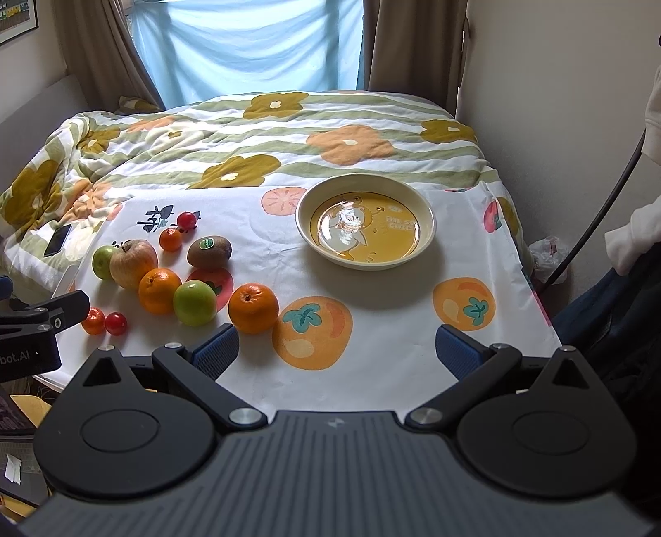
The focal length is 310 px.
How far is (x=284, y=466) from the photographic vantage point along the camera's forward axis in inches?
1.69

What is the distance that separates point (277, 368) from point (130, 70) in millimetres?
1813

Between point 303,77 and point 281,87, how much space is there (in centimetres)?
13.2

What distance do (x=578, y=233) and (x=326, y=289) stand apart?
0.783 m

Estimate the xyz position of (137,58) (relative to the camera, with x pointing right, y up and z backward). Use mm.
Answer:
(-1086, 1093, -1175)

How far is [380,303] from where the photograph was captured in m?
0.368

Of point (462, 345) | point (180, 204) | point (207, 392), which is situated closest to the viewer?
point (207, 392)

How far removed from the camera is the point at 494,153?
1113mm

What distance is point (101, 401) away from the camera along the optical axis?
0.164 feet

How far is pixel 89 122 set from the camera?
1.048m

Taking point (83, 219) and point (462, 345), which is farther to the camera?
point (83, 219)

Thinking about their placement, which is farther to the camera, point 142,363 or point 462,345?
point 462,345

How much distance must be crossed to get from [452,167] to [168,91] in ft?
5.281

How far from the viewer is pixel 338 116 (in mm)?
1108

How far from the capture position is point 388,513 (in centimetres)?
3.3

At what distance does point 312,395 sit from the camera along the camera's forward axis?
0.956 feet

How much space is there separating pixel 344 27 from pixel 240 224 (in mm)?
1423

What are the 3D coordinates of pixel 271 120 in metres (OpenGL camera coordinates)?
(-0.246, 0.530, -1.110)

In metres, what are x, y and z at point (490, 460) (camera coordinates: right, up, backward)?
(0.028, -0.036, -0.040)

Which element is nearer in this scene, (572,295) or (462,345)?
(462,345)

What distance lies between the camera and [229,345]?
0.380 ft

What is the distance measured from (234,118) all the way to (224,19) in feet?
2.234

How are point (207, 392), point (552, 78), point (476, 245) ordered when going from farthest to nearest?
point (552, 78), point (476, 245), point (207, 392)
